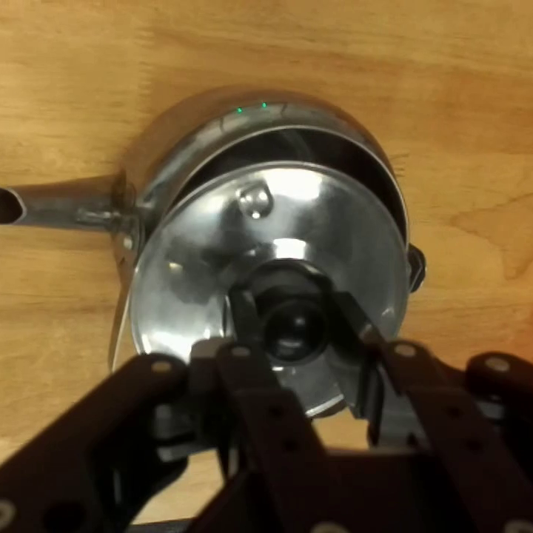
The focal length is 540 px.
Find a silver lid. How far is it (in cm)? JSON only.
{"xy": [282, 209], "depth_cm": 16.7}
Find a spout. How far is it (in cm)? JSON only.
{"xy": [75, 204], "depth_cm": 20.7}
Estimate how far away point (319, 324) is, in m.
0.163
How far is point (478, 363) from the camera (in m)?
0.121
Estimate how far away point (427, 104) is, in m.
0.261
